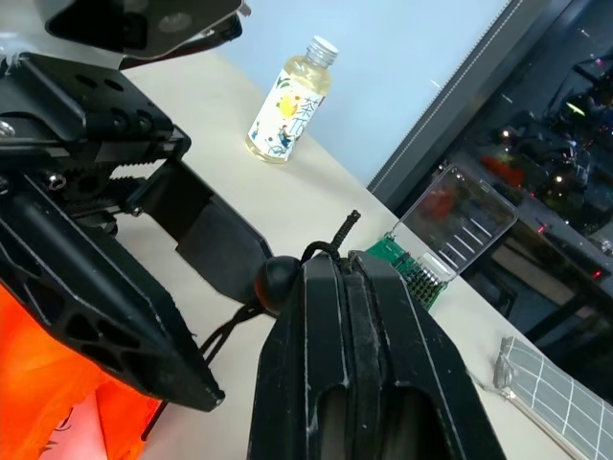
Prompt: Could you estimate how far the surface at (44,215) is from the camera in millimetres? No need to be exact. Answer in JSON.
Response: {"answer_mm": 89}

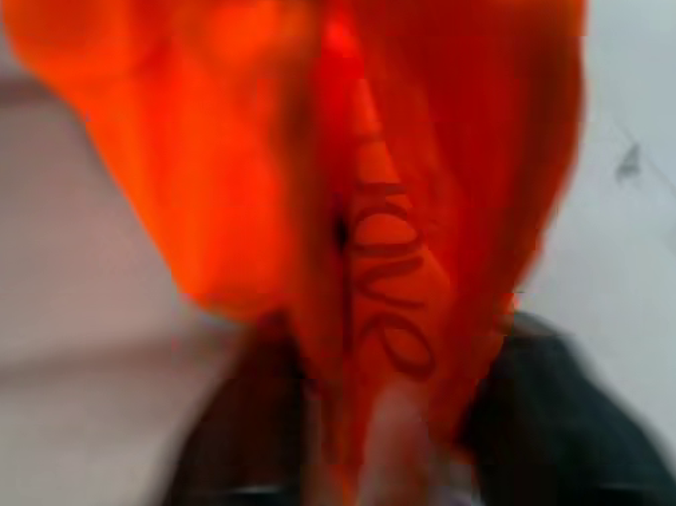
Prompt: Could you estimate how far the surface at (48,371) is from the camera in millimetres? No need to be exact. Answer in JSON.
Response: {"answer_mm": 112}

